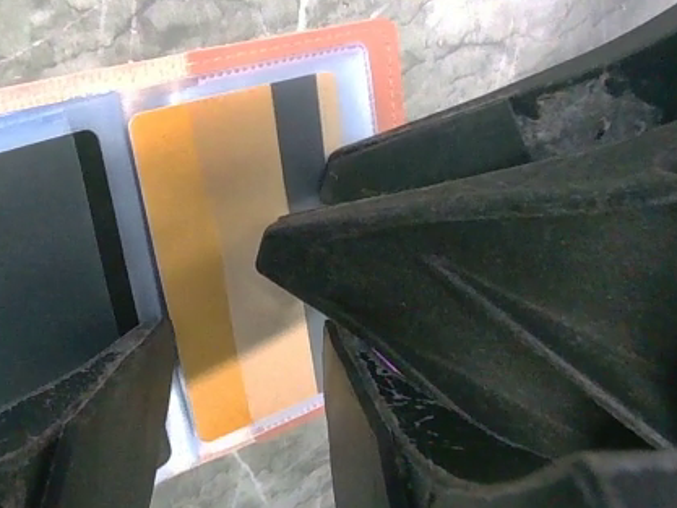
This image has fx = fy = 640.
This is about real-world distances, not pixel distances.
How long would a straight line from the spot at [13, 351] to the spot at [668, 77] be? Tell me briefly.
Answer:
Roughly 6in.
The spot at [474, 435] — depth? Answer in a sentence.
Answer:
That's 3in.
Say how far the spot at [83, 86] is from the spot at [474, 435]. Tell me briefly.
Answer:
About 4in.
